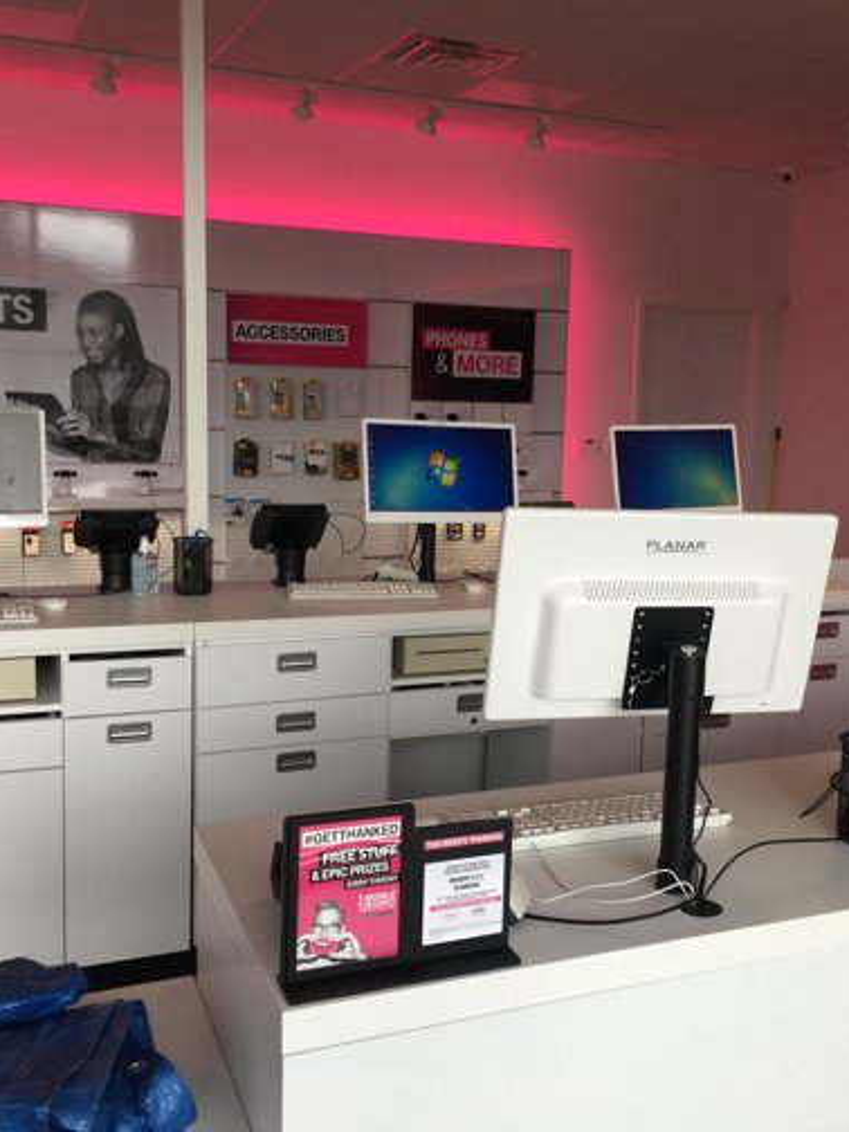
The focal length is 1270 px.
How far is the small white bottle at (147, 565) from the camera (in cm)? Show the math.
Edges: (145, 537), (145, 594)
Physical size ≈ 18.4 cm
Apparent size = 594 − 537 = 57 px
Depth = focal length × physical size / apparent size = 1270 × 18.4 / 57 = 410.0 cm
